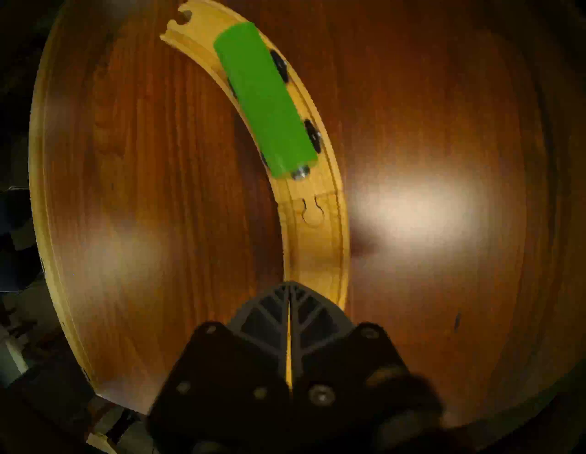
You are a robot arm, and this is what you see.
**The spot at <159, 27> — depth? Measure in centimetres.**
13.3 centimetres

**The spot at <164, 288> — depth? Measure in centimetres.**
16.9 centimetres

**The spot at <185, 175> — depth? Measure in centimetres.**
15.0 centimetres

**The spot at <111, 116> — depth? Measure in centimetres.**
15.1 centimetres

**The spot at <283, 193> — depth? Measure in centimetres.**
13.1 centimetres

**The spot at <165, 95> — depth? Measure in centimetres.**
14.2 centimetres

